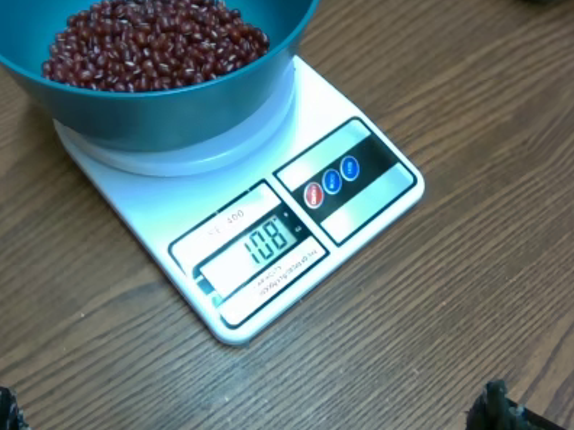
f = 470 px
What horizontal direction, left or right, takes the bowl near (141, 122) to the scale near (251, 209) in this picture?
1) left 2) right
2) right

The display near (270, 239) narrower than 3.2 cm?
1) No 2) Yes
2) Yes

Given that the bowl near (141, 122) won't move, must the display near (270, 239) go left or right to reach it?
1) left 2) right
1) left

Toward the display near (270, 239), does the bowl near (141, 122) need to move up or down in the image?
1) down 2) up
1) down

